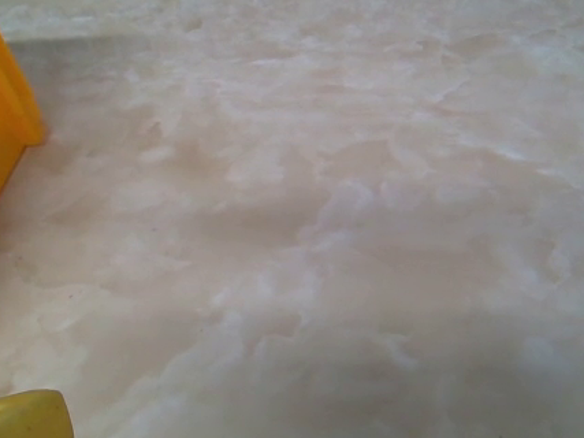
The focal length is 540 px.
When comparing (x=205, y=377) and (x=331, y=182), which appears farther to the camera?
(x=331, y=182)

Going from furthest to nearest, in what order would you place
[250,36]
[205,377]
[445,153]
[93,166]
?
[250,36], [93,166], [445,153], [205,377]

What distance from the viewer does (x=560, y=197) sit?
23.2 centimetres

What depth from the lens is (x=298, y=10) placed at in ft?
1.210

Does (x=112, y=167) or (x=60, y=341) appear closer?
(x=60, y=341)

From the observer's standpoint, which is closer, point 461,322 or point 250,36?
point 461,322

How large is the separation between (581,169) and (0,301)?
0.860ft

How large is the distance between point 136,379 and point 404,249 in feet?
0.378

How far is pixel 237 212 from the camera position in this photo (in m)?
0.248

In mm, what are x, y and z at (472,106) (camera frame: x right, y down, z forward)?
(97, -61, 281)

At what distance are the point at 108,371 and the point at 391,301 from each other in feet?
0.355

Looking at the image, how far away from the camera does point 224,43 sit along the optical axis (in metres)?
0.349

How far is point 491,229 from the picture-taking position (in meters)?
0.225

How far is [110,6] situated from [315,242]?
0.274 meters

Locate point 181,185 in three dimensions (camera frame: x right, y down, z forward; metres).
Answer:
(-0.053, -0.016, 0.264)

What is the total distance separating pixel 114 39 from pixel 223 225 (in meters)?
0.194

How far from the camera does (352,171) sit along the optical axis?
10.14 inches

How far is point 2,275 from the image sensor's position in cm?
23.8

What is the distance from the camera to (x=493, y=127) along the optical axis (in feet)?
0.879

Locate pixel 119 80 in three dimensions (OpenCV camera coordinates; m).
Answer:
(-0.104, -0.084, 0.332)

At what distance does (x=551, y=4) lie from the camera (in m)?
0.343

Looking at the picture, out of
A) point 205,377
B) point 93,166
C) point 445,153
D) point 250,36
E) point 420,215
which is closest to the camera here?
point 205,377

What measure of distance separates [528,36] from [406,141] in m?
0.127
